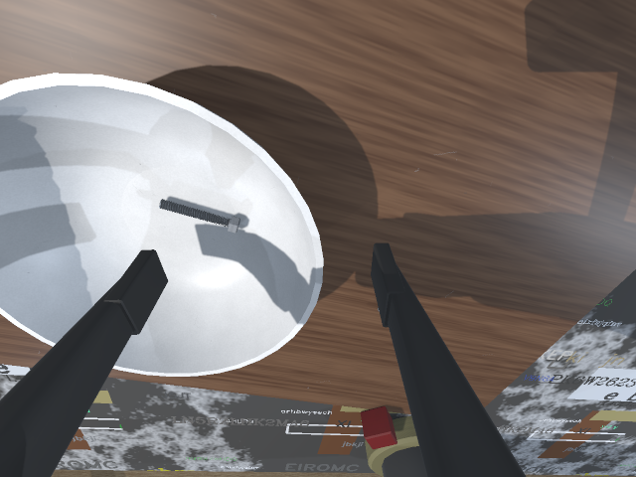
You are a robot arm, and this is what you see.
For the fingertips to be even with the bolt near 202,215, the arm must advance 20 mm.
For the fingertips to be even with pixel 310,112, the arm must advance 33 mm.
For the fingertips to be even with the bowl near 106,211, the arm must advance 24 mm.
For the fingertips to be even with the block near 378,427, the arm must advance 10 mm.
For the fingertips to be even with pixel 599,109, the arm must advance 36 mm.
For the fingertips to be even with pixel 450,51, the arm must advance 35 mm.
